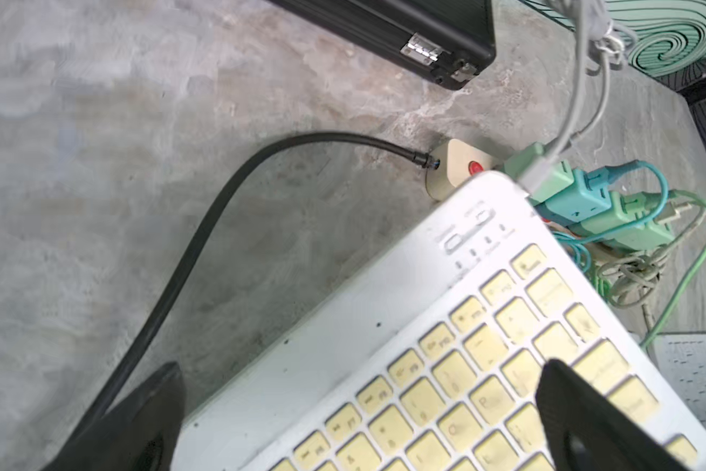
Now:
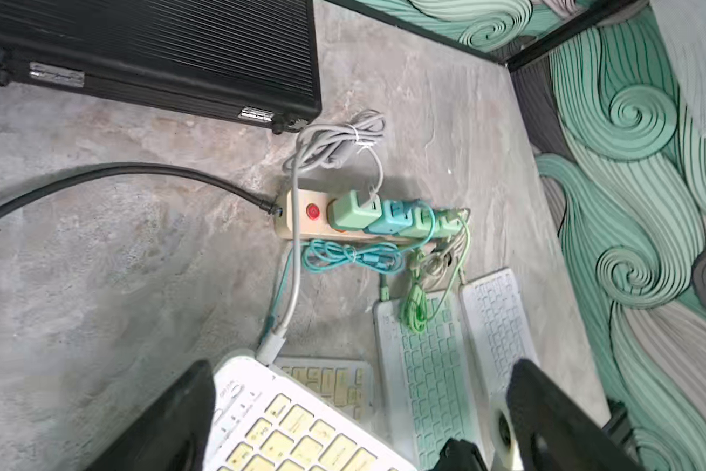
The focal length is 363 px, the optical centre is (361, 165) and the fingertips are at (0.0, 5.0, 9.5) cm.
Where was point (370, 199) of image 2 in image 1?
[555, 159]
